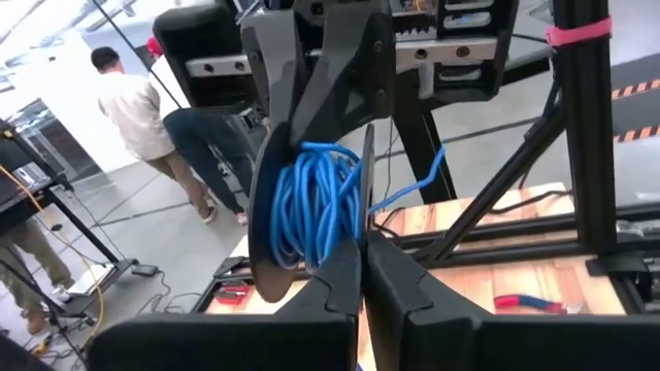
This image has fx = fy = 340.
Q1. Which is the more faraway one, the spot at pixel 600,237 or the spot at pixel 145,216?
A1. The spot at pixel 145,216.

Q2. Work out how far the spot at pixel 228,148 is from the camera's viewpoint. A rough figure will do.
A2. 8 ft.

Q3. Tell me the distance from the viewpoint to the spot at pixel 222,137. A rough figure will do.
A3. 8 ft.

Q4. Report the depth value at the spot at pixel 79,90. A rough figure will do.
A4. 14 ft.

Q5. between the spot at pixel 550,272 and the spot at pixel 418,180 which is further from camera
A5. The spot at pixel 418,180.

